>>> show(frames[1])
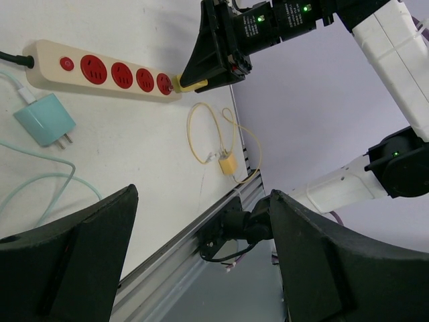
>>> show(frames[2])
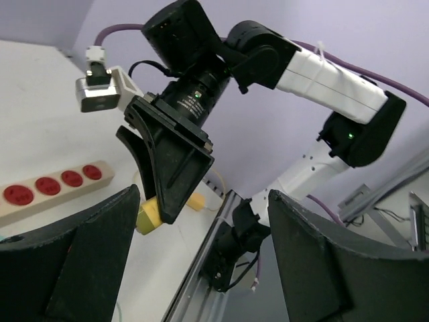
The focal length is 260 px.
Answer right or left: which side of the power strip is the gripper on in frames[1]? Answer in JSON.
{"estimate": "right"}
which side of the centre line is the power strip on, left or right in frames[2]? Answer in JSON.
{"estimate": "left"}
